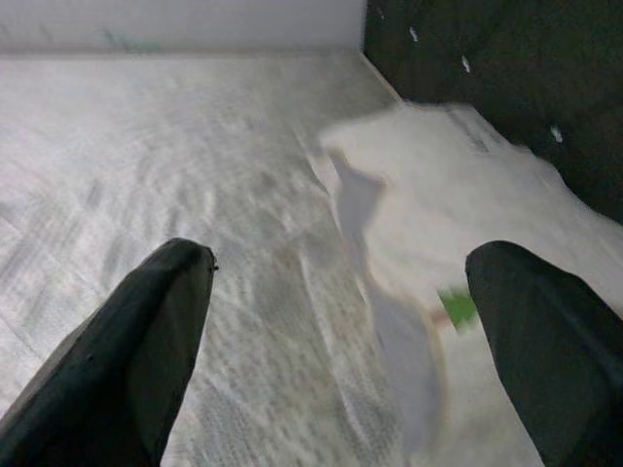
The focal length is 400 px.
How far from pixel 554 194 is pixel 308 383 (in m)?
0.362

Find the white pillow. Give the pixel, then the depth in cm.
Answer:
(466, 213), 43.5 cm

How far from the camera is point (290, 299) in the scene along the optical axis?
548 mm

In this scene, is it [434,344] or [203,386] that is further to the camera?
[203,386]

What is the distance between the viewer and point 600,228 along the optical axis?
428mm

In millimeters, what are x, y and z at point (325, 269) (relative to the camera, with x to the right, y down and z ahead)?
(20, 57, 599)

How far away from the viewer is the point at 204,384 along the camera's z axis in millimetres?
443

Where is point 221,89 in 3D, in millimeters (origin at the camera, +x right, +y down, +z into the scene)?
(-248, -388, 1085)

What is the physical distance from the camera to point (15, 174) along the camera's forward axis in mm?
742

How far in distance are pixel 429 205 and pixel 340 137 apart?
262mm

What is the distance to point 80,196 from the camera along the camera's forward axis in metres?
0.698

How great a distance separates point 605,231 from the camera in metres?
0.428

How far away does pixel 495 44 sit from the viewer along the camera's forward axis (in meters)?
0.675

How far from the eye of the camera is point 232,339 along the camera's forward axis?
1.611 ft

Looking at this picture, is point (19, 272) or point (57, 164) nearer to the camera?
point (19, 272)

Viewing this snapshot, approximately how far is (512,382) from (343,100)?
40.80 inches

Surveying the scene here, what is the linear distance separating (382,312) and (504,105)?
46.7cm

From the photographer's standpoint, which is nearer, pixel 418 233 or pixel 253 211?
pixel 418 233
